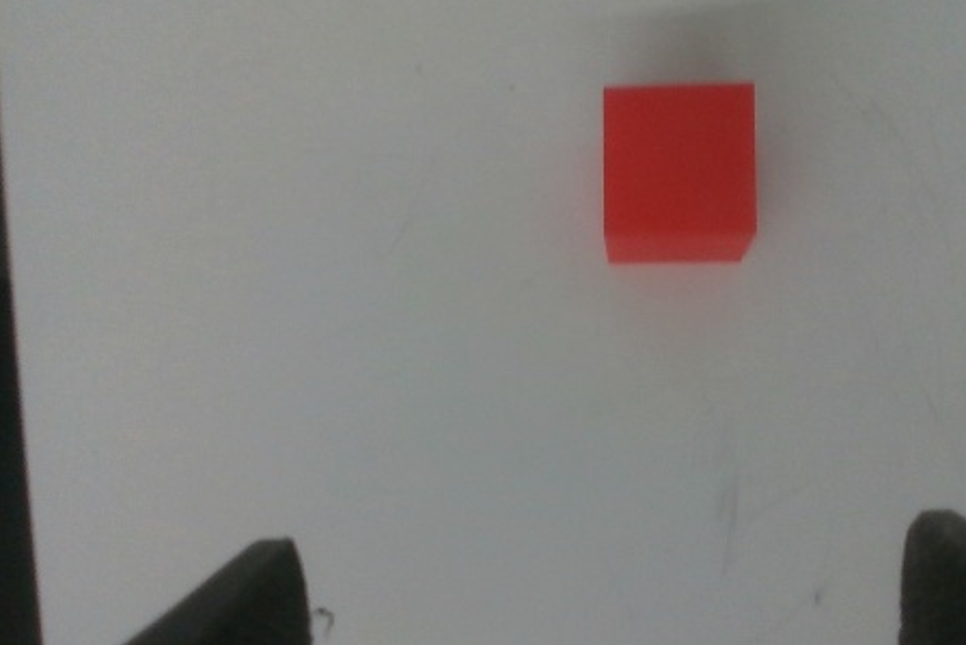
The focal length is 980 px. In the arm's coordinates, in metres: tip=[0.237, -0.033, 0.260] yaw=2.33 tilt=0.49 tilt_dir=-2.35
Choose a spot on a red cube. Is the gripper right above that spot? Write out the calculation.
Red cube: pixel (678, 171)
Spot straight below the gripper: (611, 512)
Error right in the image ≈ 0.024 m
Error up in the image ≈ 0.107 m
Image right, in the arm's axes = (cos(yaw), sin(yaw)) = (cos(2.33), sin(2.33)) = (-0.688, 0.725)
Image up, in the arm's axes = (-sin(yaw), cos(yaw)) = (-0.725, -0.688)
Move = error right × image right + error up × image up = 0.024 × (-0.688, 0.725) + 0.107 × (-0.725, -0.688) = (-0.094, -0.056) m
Target = tip + move = (0.237, -0.033) + (-0.094, -0.056) = (0.143, -0.089) m
Length of the move = √((-0.094)² + (-0.056)²) = 0.109 m
Lined up (within 0.02 m)? 0.109 ≥ 0.02, so no
